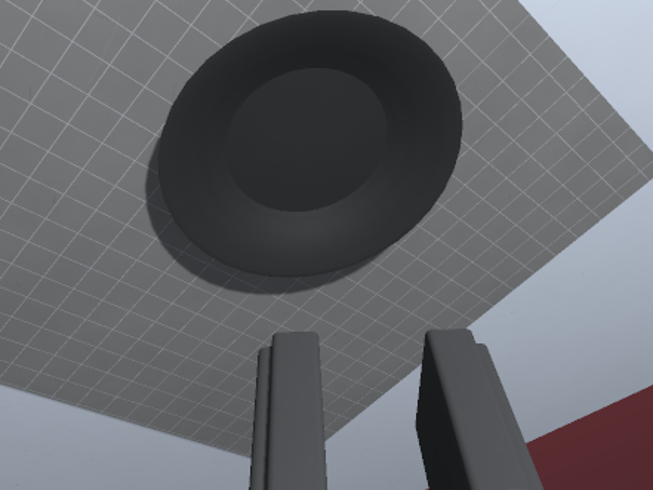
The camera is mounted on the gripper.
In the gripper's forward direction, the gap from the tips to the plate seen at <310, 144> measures twenty-two centimetres.
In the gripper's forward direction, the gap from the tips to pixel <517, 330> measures twenty-eight centimetres.
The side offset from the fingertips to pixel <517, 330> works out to fifteen centimetres right.
